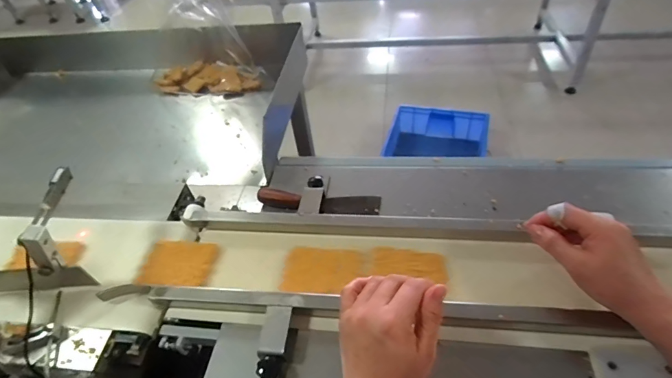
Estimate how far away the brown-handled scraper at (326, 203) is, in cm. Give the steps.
Opposite edges: (256, 196), (380, 207)
Actual size ≈ 18.0 cm
Size in the image = sqrt((380 - 256)^2 + (207 - 196)^2) = 124 px
Focal length ≈ 380 px
Depth = focal length * actual size / size in the image = 380 * 18.0 / 124 = 55.2 cm
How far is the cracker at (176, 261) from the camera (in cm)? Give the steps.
Opposite edges: (133, 282), (219, 248)
Actual size ≈ 12.3 cm
Size in the image = sqrt((219 - 133)^2 + (282 - 248)^2) = 92 px
Depth = focal length * actual size / size in the image = 380 * 12.3 / 92 = 50.8 cm
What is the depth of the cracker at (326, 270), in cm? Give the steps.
Opposite edges: (283, 268), (361, 273)
Actual size ≈ 9.8 cm
Size in the image = sqrt((361 - 283)^2 + (273 - 268)^2) = 78 px
Depth = focal length * actual size / size in the image = 380 * 9.8 / 78 = 47.7 cm
